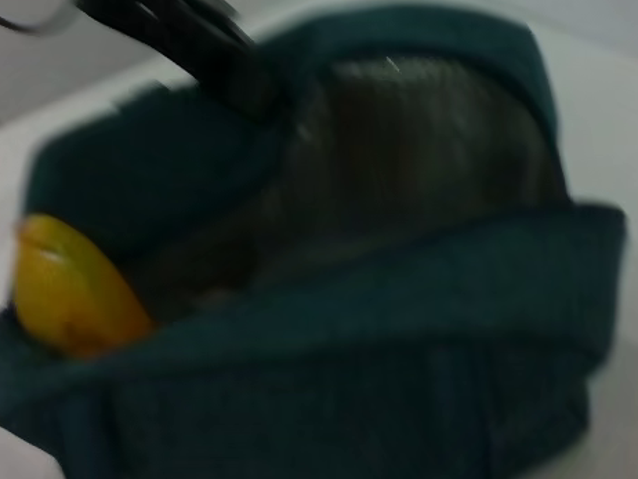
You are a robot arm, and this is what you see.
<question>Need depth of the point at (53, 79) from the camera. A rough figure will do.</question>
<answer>1504 mm.</answer>
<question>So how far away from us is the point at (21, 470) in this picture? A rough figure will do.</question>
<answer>461 mm.</answer>
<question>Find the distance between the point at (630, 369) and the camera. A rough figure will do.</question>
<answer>399 mm.</answer>
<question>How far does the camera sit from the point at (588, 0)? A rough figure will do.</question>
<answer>589 mm.</answer>
